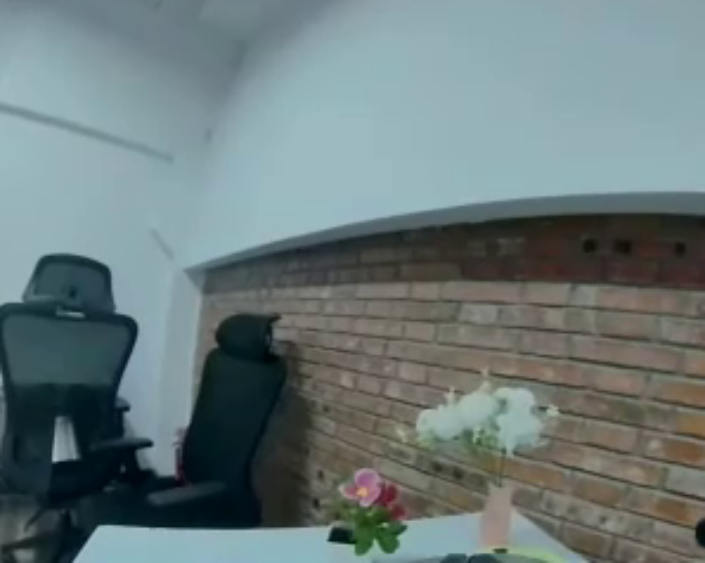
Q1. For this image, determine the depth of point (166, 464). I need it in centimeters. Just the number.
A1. 223.5

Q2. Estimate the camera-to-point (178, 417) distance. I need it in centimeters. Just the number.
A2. 234.0

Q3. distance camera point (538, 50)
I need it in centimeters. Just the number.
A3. 77.2

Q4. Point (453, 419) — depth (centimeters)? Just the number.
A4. 46.1

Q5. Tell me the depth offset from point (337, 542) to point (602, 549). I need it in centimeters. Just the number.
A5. 6.3

